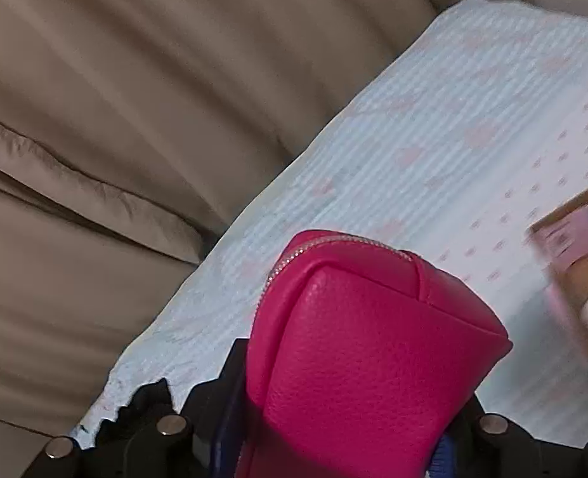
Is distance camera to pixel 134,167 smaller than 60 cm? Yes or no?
no

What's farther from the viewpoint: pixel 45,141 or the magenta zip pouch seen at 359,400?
Pixel 45,141 is deeper.

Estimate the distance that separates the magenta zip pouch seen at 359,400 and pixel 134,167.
Best guess: 88.0 cm.

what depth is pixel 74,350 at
That's 96.6 cm.

